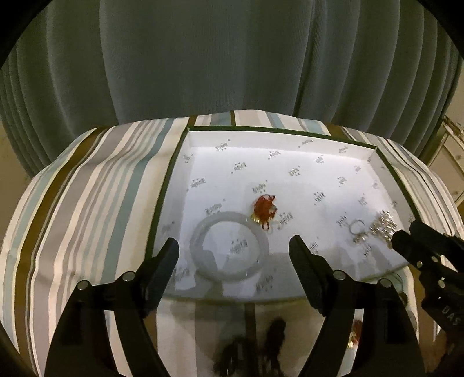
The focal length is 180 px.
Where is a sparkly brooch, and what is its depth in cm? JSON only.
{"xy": [384, 224], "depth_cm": 16.4}
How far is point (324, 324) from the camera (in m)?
0.044
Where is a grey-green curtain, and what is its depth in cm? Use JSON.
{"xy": [232, 58], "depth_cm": 41.6}
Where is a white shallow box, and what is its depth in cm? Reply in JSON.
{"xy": [290, 151], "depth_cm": 25.6}
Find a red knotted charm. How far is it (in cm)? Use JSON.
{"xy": [264, 207], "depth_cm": 17.7}
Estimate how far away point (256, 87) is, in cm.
49.7
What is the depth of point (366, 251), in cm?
15.5
